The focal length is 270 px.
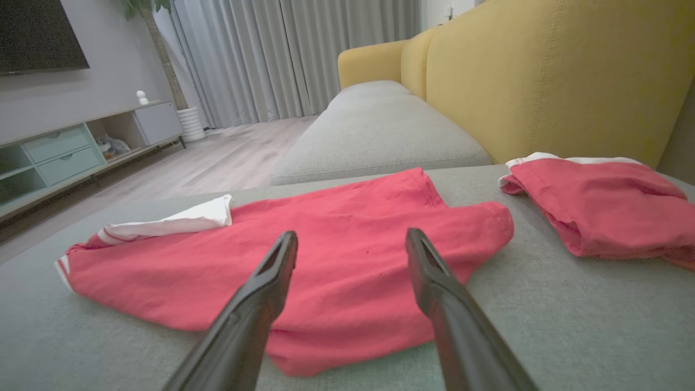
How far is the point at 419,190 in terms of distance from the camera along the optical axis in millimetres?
334

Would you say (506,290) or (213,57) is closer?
(506,290)

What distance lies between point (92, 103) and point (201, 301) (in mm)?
3133

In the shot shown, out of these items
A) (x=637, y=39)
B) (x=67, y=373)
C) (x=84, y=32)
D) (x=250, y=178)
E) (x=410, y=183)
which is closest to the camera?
(x=67, y=373)

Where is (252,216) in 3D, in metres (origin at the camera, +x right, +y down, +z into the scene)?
(-0.124, -0.001, 0.350)

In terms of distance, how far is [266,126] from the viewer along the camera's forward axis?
3355 mm

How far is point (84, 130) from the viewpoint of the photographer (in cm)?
185.3

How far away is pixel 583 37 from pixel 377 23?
3365mm

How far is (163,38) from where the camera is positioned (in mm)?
3088

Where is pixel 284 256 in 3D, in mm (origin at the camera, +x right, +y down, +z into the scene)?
(-22, 14, 95)

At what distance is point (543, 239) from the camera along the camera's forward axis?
0.257 meters

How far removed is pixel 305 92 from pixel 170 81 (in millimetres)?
1548

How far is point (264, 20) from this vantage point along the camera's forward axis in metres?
3.186

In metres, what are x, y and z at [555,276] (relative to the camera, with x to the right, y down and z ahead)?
(0.172, 0.049, 0.219)

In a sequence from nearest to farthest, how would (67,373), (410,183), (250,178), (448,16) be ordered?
(67,373) < (410,183) < (250,178) < (448,16)

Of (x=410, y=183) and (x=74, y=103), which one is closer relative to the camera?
(x=410, y=183)

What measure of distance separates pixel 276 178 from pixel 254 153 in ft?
5.847

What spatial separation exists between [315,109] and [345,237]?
3723mm

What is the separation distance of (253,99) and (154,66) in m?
1.137

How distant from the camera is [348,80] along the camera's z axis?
2712 millimetres

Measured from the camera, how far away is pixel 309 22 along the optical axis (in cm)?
317.4

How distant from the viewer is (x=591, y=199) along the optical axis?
0.785 ft
